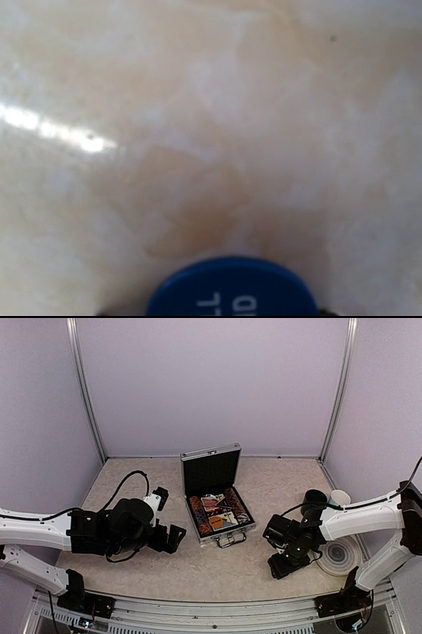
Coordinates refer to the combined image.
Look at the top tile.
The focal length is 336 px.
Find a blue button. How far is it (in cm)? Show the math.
Pixel: (231, 290)
Edge pixels: (160, 286), (305, 286)
Size in pixels = 305 - 160 = 145 px
True size ≈ 3.8 cm
Distance = focal length × true size / size in pixels = 336 × 3.8 / 145 = 8.8 cm
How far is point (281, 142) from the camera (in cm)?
7.2
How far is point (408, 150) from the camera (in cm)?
7.2
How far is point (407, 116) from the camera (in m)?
0.069
